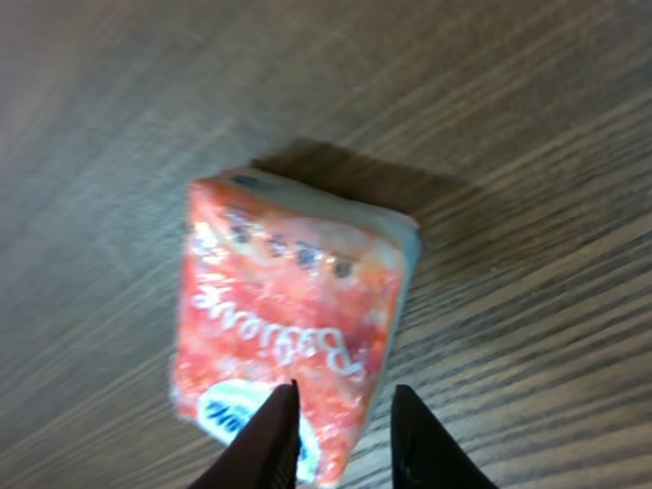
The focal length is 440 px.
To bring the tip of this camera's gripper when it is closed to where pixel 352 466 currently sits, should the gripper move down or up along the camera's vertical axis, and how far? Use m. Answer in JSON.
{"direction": "down", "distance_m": 0.038}

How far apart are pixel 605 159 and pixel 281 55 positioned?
8.1 cm

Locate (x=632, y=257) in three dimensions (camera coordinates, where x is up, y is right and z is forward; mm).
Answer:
(-3, 71, 98)

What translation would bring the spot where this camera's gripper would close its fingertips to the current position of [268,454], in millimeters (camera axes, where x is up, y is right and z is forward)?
(4, -12, -30)

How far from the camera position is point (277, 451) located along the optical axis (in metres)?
0.070

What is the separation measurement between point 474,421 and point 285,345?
61 mm

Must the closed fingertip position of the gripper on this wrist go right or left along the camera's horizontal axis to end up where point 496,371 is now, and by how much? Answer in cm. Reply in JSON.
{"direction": "right", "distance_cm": 4.2}

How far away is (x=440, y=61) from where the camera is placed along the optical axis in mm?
101

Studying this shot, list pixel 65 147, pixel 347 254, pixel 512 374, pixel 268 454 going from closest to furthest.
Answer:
1. pixel 268 454
2. pixel 347 254
3. pixel 512 374
4. pixel 65 147

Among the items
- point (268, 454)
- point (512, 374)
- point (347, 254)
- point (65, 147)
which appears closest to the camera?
point (268, 454)

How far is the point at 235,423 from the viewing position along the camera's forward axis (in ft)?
0.389

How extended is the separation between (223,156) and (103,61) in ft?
0.154

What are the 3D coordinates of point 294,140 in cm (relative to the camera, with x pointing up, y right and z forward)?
(2.8, -0.8, 11.9)

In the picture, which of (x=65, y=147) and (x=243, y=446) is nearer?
(x=243, y=446)

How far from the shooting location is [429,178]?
0.357 ft

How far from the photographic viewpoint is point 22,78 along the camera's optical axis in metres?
0.145

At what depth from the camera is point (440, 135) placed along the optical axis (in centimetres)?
10.5

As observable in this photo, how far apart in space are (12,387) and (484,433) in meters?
0.195

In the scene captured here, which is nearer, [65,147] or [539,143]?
[539,143]

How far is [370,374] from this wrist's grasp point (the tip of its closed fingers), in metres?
0.011

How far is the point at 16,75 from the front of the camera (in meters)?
0.146

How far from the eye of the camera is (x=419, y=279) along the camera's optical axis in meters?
0.117

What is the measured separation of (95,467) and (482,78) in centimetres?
21.1

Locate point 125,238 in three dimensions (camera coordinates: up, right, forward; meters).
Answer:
(0.002, -0.066, 0.149)

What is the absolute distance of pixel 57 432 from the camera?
0.638ft

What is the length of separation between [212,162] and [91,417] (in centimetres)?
12.6

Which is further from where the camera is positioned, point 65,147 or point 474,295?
point 65,147
